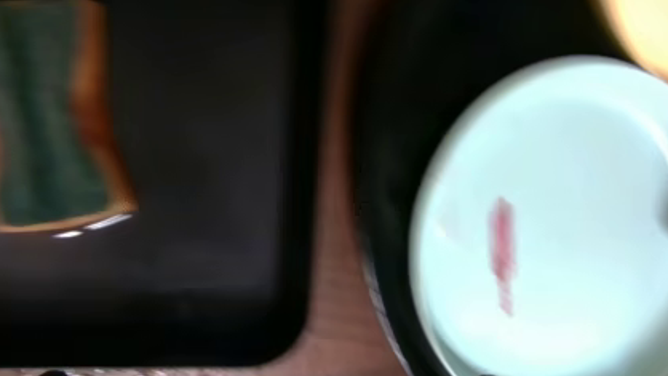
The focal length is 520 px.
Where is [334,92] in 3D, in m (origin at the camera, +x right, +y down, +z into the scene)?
(-0.001, -0.046, 0.259)

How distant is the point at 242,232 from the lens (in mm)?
246

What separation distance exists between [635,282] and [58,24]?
316 millimetres

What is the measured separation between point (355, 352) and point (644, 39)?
0.223 metres

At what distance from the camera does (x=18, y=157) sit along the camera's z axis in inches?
7.58

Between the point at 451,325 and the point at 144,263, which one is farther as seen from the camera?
the point at 451,325

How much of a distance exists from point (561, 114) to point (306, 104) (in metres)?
0.136

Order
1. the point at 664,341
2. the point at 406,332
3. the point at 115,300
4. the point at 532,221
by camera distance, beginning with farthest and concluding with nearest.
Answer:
the point at 664,341, the point at 532,221, the point at 406,332, the point at 115,300

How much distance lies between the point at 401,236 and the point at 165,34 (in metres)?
0.149

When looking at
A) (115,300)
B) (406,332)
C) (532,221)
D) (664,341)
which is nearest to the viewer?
(115,300)

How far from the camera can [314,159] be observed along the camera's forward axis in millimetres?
253

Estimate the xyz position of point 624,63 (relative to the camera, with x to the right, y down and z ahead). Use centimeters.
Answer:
(15.3, -6.6, 30.0)

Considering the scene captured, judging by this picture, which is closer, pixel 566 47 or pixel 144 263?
pixel 144 263

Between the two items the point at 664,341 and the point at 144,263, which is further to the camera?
the point at 664,341

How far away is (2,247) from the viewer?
0.705 feet

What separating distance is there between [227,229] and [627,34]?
22.9 centimetres

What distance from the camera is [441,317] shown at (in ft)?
0.884

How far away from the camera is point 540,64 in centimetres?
28.7

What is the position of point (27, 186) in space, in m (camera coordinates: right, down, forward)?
(-0.122, -0.001, 0.193)

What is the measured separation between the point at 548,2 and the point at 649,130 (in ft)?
0.291

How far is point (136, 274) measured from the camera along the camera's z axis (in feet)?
0.764

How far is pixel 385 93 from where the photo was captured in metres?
0.261

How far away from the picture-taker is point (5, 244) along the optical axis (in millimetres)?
215
